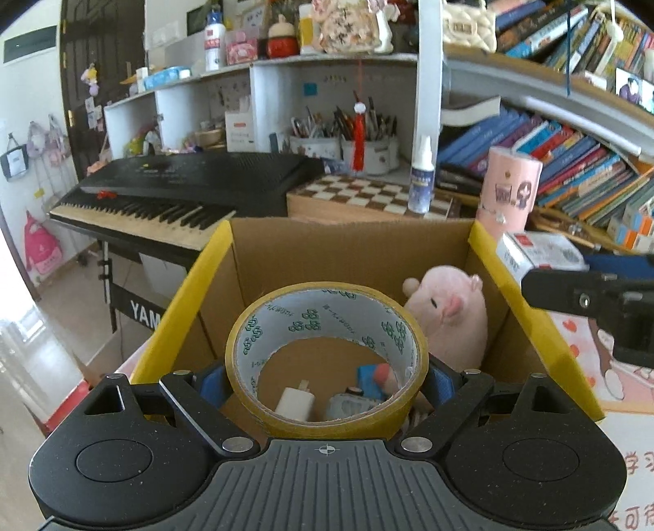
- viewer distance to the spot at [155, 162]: 75.6 centimeters.
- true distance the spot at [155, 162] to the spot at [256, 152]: 35.3 centimeters.
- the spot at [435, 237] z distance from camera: 27.0 centimeters.
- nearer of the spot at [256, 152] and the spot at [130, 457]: The spot at [130, 457].
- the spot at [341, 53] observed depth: 45.3 centimeters.
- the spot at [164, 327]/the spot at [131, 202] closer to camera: The spot at [164, 327].
